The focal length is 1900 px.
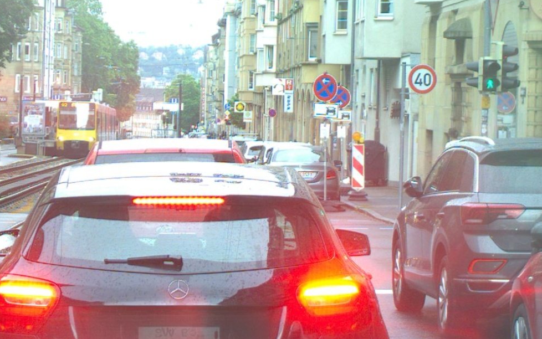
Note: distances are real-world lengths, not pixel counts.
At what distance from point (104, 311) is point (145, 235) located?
34 centimetres

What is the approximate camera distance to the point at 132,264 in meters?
7.43

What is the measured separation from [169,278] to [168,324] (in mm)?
180

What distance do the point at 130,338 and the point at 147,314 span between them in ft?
0.37

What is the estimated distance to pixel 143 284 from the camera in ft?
24.3

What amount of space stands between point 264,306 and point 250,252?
220 mm

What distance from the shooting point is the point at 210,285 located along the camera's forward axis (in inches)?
292

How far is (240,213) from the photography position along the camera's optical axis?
751cm

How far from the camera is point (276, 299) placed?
24.3 feet

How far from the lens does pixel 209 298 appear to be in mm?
7425

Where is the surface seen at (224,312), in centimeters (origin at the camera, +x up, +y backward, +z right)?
(-55, -740, -18)

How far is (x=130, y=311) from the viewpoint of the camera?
7.38 meters

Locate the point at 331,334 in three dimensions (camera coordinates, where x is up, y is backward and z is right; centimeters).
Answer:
(-64, -746, 24)

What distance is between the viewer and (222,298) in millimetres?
7407

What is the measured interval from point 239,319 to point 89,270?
61 cm

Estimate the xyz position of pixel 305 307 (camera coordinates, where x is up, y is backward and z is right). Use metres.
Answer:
(-0.54, -7.47, 0.13)

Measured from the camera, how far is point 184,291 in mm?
7382
